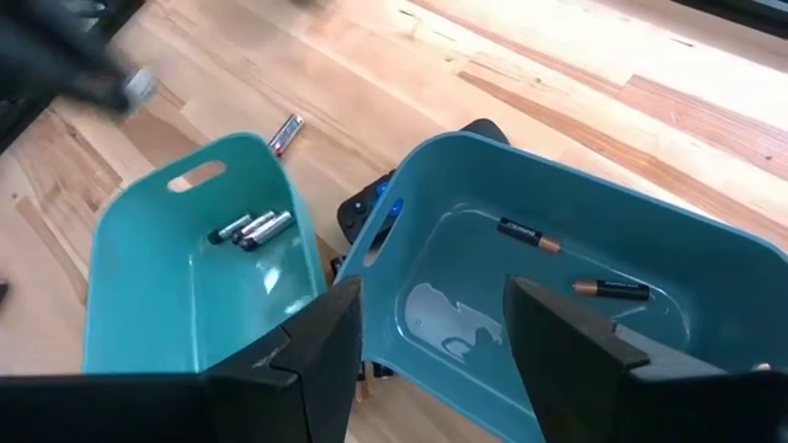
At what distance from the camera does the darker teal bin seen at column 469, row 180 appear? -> 270 mm.
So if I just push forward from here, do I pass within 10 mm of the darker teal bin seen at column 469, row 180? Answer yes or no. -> no
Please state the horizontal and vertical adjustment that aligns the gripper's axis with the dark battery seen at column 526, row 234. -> Shift 76 mm to the right and 49 mm down.
